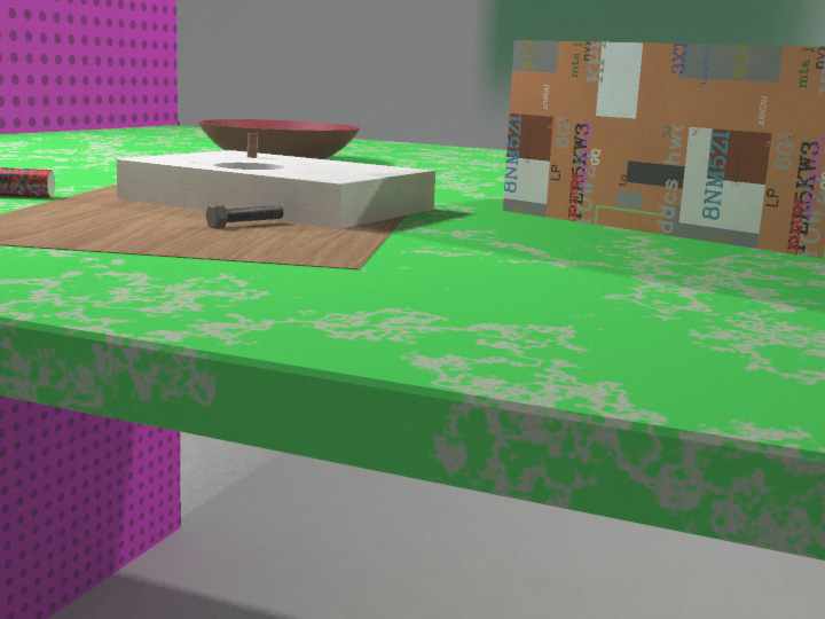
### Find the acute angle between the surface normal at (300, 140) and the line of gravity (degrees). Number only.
52

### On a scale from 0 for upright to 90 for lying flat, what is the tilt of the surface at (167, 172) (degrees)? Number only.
0

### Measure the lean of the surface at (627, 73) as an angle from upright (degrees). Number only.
0

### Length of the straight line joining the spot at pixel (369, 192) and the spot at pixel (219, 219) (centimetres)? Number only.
9.5

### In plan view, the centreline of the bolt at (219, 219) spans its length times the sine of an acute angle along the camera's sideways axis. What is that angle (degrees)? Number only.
47

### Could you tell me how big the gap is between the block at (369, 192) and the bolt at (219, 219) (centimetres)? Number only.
0.5

